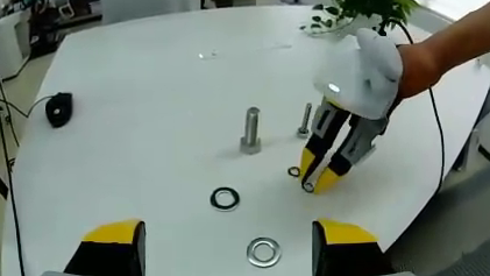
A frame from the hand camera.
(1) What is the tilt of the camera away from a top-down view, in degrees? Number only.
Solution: 49
